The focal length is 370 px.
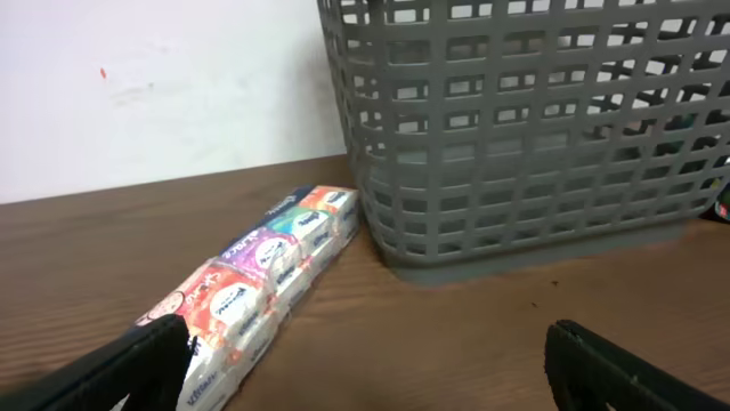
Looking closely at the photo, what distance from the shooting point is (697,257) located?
35.9 cm

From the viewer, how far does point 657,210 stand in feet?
1.12

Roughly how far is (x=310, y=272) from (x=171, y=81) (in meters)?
0.36

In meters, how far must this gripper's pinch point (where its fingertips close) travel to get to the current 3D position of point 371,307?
0.24

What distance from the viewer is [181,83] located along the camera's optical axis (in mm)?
514

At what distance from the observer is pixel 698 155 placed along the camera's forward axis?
30.4 centimetres

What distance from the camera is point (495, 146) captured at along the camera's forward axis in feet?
0.84

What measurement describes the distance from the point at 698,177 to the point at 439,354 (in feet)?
0.89

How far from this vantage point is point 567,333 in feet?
0.28

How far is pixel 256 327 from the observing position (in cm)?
28.3

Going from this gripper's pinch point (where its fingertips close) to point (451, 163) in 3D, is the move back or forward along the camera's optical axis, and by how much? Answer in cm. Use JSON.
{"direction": "forward", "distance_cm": 16.5}

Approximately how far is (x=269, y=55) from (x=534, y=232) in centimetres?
41.7

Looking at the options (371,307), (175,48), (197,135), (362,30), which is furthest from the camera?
(197,135)

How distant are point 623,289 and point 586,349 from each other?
12.46 inches

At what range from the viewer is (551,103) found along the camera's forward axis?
0.24 meters

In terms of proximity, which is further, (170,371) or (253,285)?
(253,285)

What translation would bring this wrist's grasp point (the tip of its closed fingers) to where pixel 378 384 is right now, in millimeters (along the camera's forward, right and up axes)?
(173, 7, -95)

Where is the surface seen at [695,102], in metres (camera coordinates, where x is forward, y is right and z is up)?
(0.269, 0.239, 0.077)

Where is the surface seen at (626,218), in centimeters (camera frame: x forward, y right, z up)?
(34.0, 23.9, -1.0)

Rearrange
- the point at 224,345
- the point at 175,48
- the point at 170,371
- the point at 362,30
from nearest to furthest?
the point at 170,371 < the point at 362,30 < the point at 224,345 < the point at 175,48

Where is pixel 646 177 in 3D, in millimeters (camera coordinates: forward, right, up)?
(319, 241, 26)

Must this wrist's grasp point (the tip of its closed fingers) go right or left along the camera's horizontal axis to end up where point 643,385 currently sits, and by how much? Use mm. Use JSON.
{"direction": "right", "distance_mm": 47}

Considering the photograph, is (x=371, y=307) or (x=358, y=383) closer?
(x=358, y=383)

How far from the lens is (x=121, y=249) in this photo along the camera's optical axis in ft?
1.41

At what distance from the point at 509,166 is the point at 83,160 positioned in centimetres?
58.6

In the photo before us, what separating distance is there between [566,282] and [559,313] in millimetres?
41

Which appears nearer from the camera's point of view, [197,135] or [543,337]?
[543,337]
